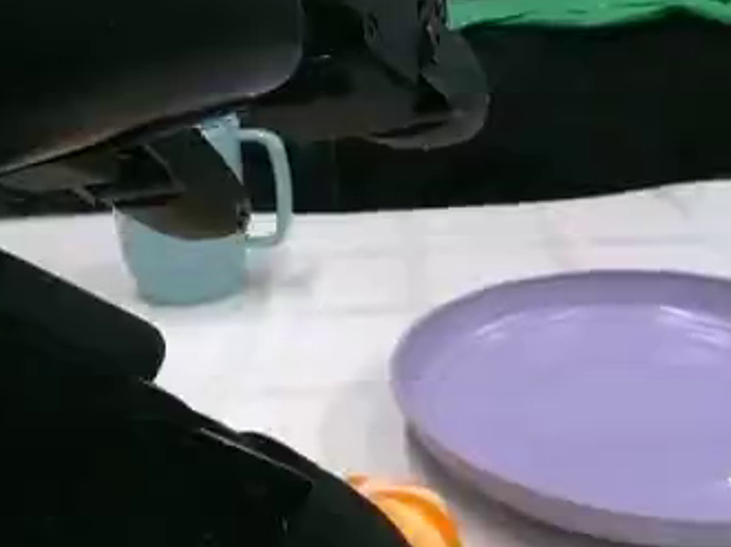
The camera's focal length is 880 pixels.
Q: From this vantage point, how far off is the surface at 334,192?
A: about 32.5 in
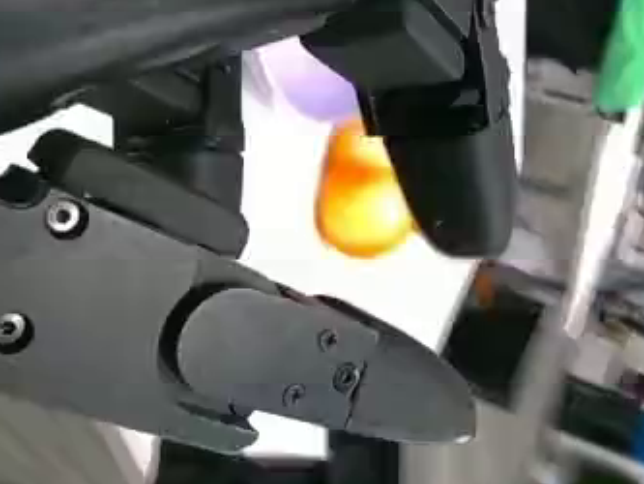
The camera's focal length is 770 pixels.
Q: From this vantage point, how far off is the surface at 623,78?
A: about 37.0 in
